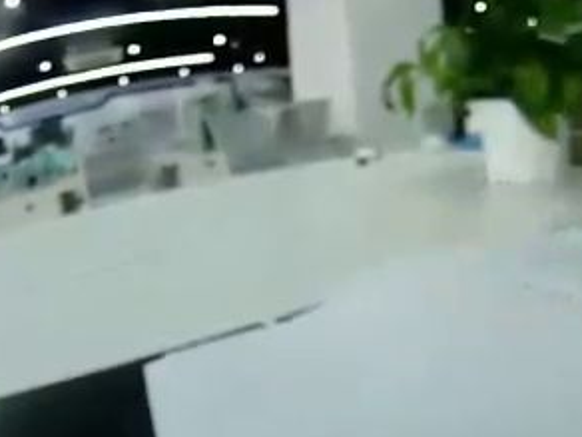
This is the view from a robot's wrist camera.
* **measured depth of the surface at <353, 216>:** 47.6 cm
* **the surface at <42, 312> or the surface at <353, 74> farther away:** the surface at <353, 74>
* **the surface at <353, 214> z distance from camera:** 48.5 cm
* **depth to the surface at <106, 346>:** 23.8 cm
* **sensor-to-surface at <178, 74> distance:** 491.5 cm
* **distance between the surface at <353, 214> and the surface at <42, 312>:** 34.5 cm
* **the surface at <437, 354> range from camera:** 17.8 cm
